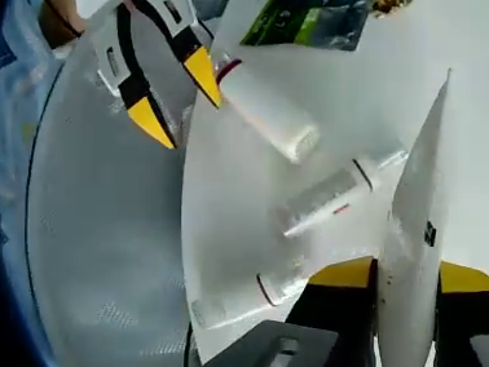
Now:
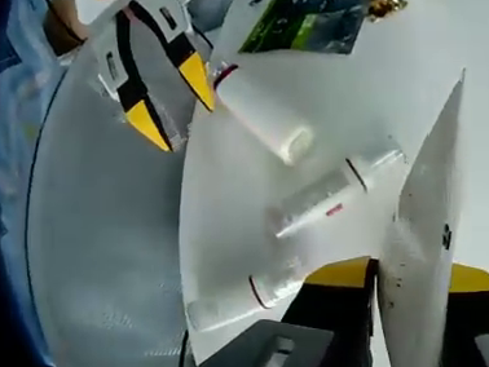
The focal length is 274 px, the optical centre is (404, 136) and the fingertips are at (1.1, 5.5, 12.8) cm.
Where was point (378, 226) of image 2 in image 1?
[381, 226]
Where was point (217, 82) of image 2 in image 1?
[220, 76]
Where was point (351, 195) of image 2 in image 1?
[358, 195]
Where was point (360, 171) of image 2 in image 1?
[367, 171]
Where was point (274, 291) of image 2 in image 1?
[282, 289]
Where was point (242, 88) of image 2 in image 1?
[245, 83]
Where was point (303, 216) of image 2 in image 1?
[310, 215]
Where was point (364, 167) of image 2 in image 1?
[371, 167]
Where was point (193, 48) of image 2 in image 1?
[199, 42]
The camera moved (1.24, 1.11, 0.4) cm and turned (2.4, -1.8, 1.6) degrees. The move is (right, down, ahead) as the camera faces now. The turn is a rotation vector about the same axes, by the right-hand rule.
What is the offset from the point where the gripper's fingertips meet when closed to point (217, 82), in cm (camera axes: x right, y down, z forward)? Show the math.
Same point in image 1: (220, 76)
Lens distortion: too large to triangulate
Depth by eye ≈ 22.9 cm
Right of the camera ≈ -19.0 cm
Down from the camera ≈ -5.5 cm
Offset = (right, down, depth) − fingertips = (-19.0, -5.5, 22.9) − (1.1, 5.5, 12.8) = (-20.1, -11.0, 10.1) cm
If I closed now, would that point be between the fingertips? no
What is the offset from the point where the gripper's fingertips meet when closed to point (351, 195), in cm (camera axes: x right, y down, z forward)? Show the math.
Same point in image 1: (358, 195)
Lens distortion: small
Without the rotation = (358, 195) rotated by (-2.4, 1.8, -1.6) degrees = (368, 208)
Parallax in x = 368 − 351 = 17 px
Pixels from centre = 368 − 404 = -36 px
Depth = (focal length × move right − pixels from centre × move ahead) / parallax = (274 × 1.24 − (-36) × 0.4) / 17 = (339.76 − (-14.4)) / 17 = 354.16 / 17 = 20.8 cm
Right of the camera ≈ -4.1 cm
Down from the camera ≈ 4.7 cm
Offset = (right, down, depth) − fingertips = (-4.1, 4.7, 20.8) − (1.1, 5.5, 12.8) = (-5.2, -0.8, 8.0) cm
If I closed now, would that point be between the fingertips? no
